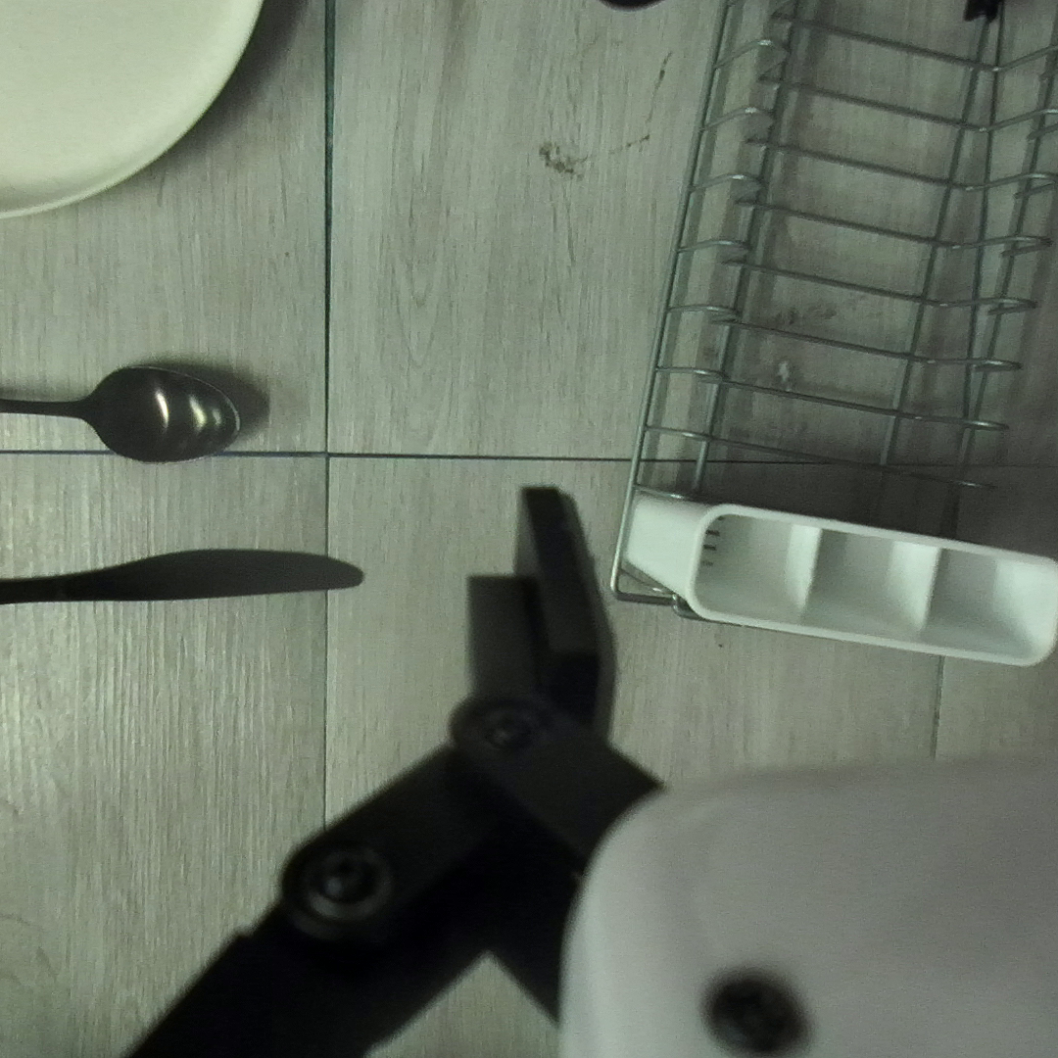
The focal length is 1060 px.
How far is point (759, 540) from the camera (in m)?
0.407
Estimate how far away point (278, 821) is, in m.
0.491
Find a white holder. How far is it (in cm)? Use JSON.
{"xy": [776, 571], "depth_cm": 41.0}
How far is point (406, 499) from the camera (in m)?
0.477
